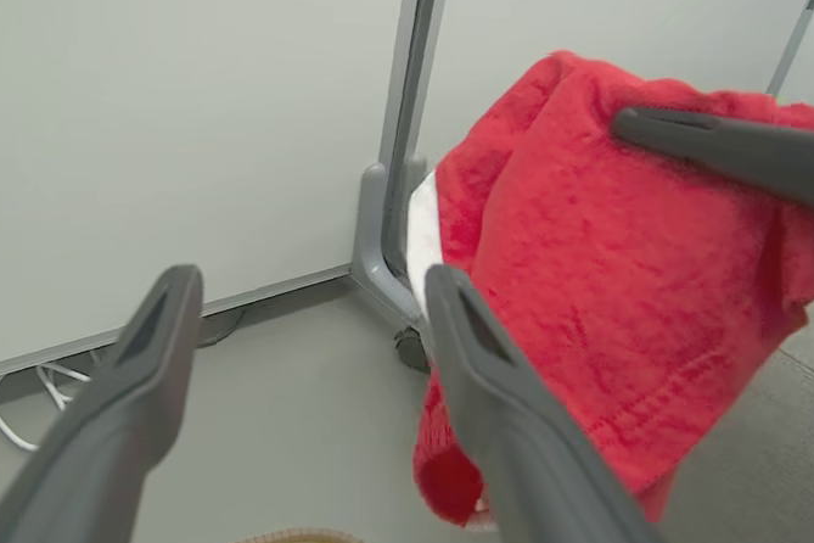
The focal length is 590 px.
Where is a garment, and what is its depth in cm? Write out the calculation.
Location: (650, 269)
Edges: (495, 104), (782, 339)
Size in pixels = √((782 - 495)² + (339 - 104)²) = 371 px
True size ≈ 11.2 cm
Distance = focal length × true size / size in pixels = 590 × 11.2 / 371 = 17.8 cm
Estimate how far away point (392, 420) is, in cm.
75.2
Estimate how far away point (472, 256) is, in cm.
20.1
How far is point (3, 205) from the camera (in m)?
0.588
